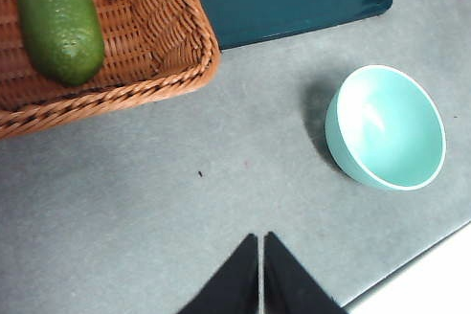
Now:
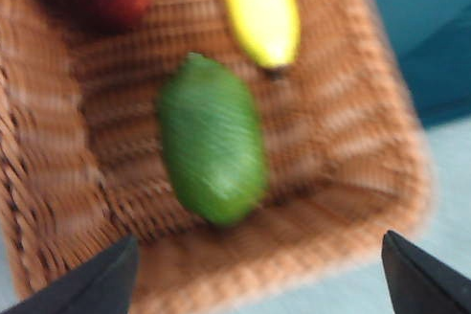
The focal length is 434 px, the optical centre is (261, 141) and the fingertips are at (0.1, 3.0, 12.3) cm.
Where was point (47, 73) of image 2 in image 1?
out of view
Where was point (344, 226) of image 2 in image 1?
[160, 78]
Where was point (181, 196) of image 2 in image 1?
[38, 64]
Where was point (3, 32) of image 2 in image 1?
out of view
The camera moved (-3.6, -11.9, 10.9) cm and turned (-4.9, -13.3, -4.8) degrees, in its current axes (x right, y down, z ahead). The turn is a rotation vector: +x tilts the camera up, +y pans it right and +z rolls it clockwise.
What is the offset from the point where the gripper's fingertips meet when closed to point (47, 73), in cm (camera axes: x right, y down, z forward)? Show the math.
In image 1: out of view, so can't triangulate
Estimated depth ≈ 22.6 cm
Right of the camera = (x − centre x) × depth ÷ focal length = (47 − 261) × 22.6 ÷ 434 = -11.1 cm
Down from the camera = (y − centre y) × depth ÷ focal length = (73 − 141) × 22.6 ÷ 434 = -3.5 cm
From the fingertips = (right, down, depth) − fingertips = (-11.1, -3.5, 22.6) − (0.1, 3.0, 12.3) = (-11.2, -6.5, 10.3) cm
Would the fingertips close on that exact spot? no
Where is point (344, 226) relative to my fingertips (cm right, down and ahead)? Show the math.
In image 1: (160, 78)
Lens distortion: small
Corrected for the turn = (160, 78) rotated by (4.9, 13.3, 4.8) degrees = (269, 37)
Disparity in y = 37 − 226 = -189 px
Pixels from centre = 37 − 141 = -104 px
Depth = (focal length × move down − pixels from centre × move ahead) ÷ disparity = (434 × (-11.9) − (-104) × 10.9) ÷ (-189) = (-5164.6 − (-1133.6)) ÷ (-189) = -4031 ÷ (-189) = 21.3 cm
Right of the camera = (x − centre x) × depth ÷ focal length = (344 − 261) × 21.3 ÷ 434 = 4.1 cm
Down from the camera = (y − centre y) × depth ÷ focal length = (226 − 141) × 21.3 ÷ 434 = 4.2 cm
From the fingertips = (right, down, depth) − fingertips = (4.1, 4.2, 21.3) − (0.1, 3.0, 12.3) = (4.0, 1.2, 9.0) cm
Would the fingertips close on that exact spot? no
